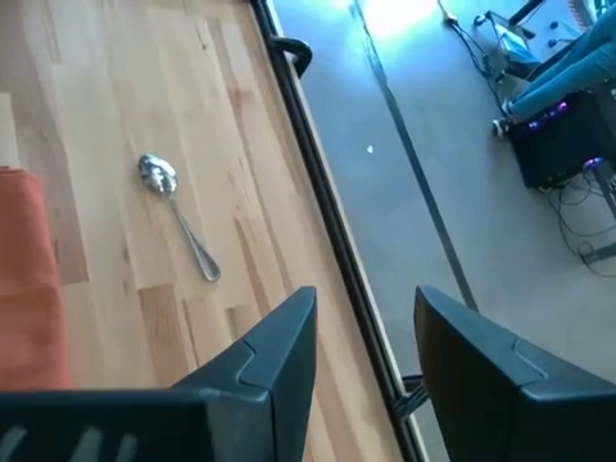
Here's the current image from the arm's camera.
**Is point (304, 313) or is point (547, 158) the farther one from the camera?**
point (547, 158)

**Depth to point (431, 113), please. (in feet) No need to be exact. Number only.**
8

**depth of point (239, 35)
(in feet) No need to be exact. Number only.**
2

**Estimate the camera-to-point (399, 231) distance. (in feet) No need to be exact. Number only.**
6

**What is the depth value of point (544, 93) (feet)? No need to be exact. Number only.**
9

